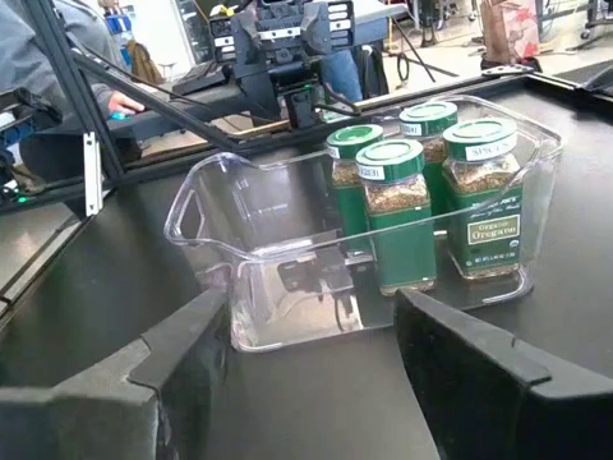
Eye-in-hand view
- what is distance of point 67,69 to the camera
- 658 mm
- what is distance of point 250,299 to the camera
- 292 mm
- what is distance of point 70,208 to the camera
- 735 mm
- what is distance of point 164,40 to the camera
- 4226 mm
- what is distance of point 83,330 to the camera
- 391 mm
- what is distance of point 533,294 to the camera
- 305 mm
